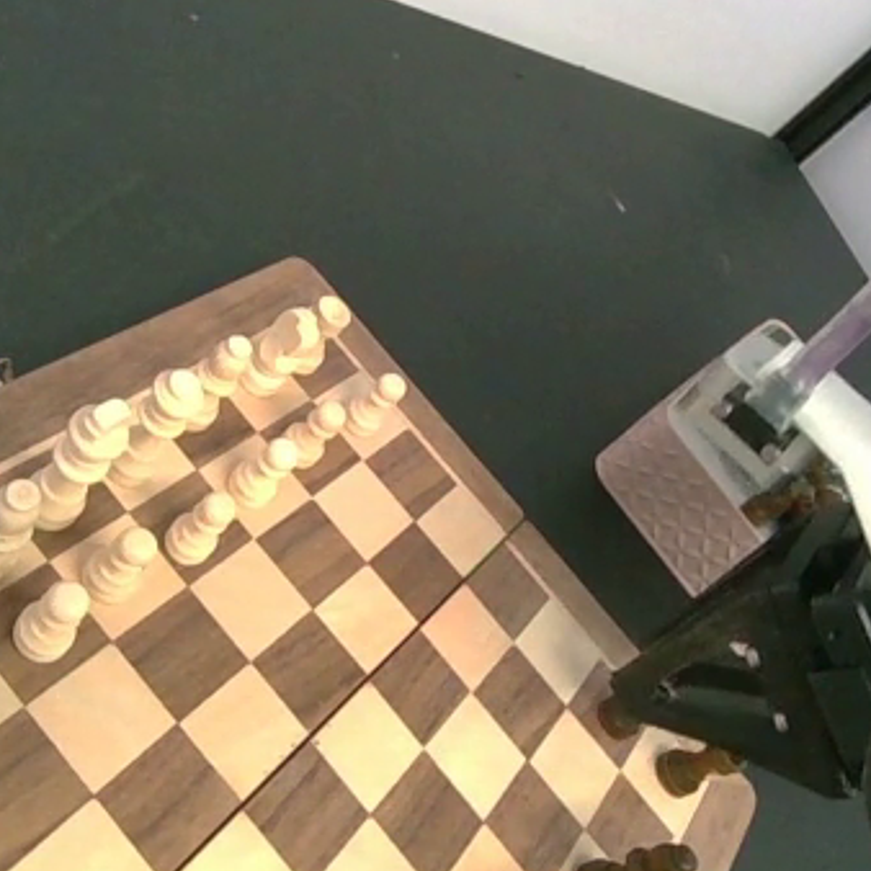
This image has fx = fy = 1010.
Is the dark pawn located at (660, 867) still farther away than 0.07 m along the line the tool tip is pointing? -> yes
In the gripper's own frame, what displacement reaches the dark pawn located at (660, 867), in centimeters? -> right 7.6, down 19.2 and forward 14.1
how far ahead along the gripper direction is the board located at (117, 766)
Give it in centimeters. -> 12.4
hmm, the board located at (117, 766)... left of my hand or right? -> left
